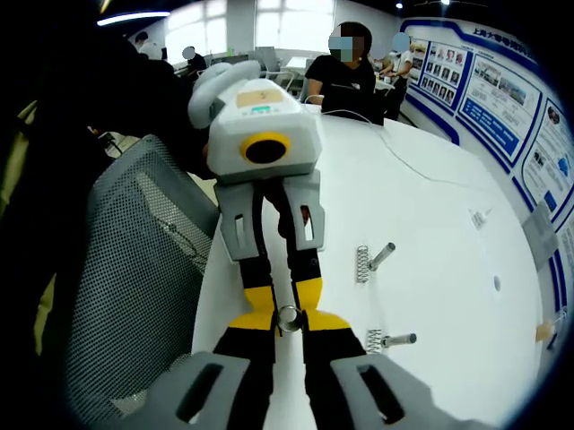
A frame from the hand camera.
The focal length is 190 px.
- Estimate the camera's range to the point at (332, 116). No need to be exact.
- Somewhere near 55 cm.
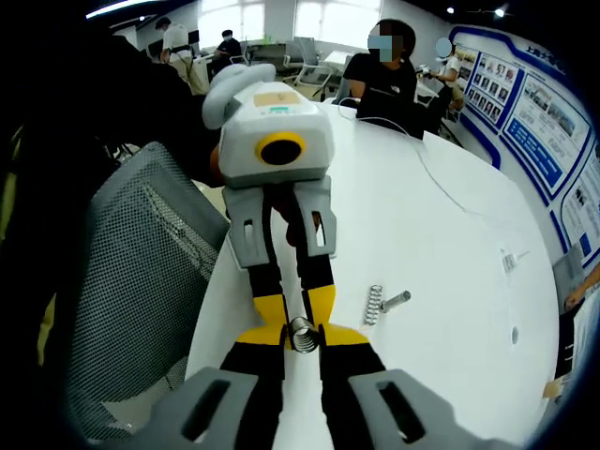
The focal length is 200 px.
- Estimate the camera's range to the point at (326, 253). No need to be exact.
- Somewhere near 14 cm.
